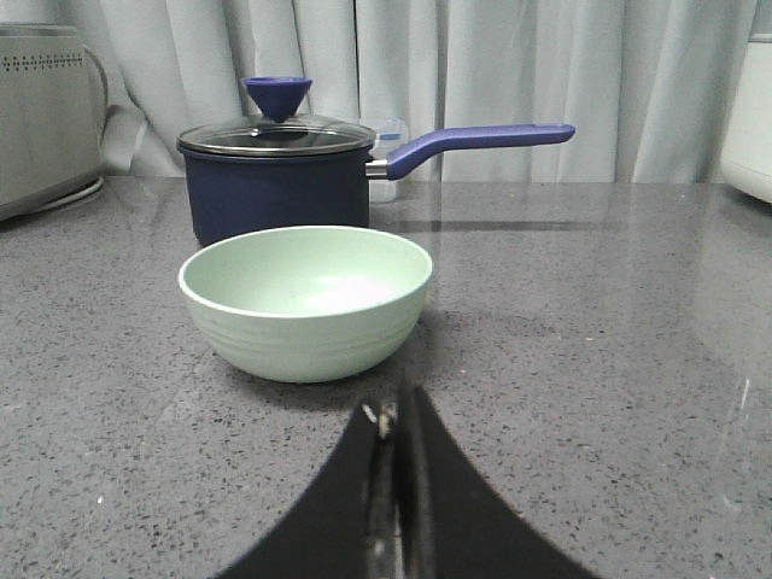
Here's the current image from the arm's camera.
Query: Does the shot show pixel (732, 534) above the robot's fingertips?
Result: no
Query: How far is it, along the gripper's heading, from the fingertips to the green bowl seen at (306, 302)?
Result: 0.252 metres
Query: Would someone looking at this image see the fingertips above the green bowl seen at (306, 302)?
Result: no
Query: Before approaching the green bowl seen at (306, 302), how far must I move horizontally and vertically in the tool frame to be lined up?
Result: 0.053 metres left, 0.078 metres down
